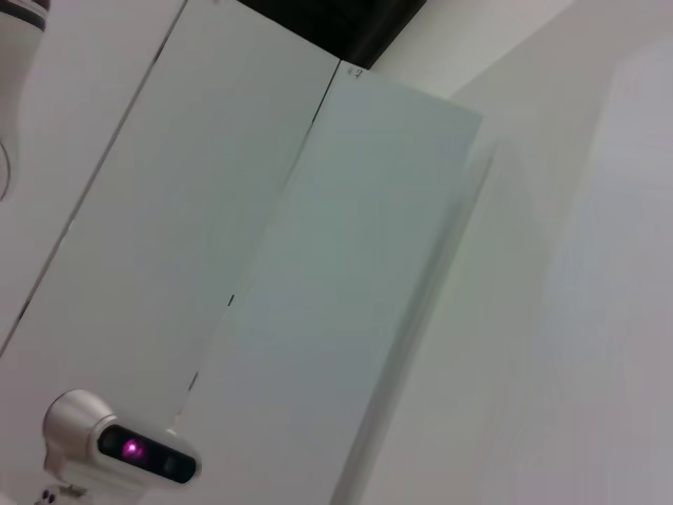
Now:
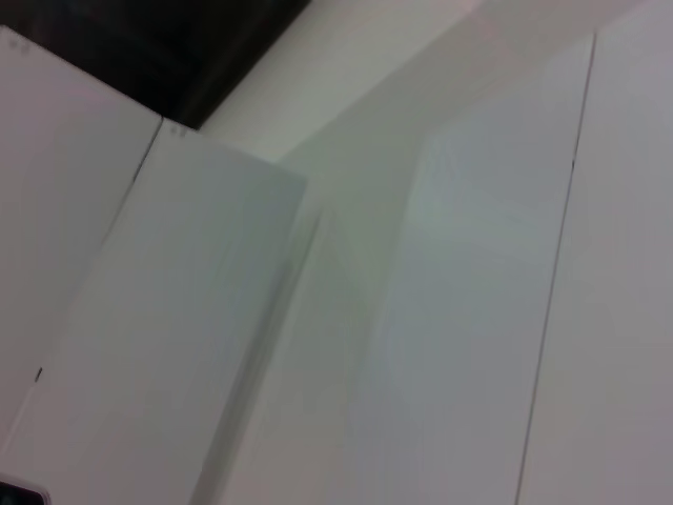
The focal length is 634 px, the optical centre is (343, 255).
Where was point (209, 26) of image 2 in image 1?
out of view
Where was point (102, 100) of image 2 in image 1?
[286, 44]
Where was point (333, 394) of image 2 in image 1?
[505, 332]
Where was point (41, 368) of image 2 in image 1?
[233, 295]
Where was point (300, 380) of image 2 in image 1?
[470, 317]
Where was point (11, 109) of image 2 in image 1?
[207, 58]
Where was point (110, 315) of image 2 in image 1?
[294, 248]
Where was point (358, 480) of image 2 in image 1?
[530, 416]
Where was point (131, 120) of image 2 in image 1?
[312, 63]
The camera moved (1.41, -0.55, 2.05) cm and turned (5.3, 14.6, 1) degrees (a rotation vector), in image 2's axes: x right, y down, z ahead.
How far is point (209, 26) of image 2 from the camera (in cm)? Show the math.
Same point in image 1: out of view, so can't triangulate
Estimated depth ≈ 243.1 cm
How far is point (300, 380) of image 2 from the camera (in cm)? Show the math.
Same point in image 1: (470, 317)
Lens distortion: small
With the camera's turn undone = (470, 317) rotated by (-5.3, -14.6, -1) degrees = (309, 375)
Parallax in x = 309 − 300 = 9 px, too small to triangulate
Estimated depth ≈ 110.4 cm
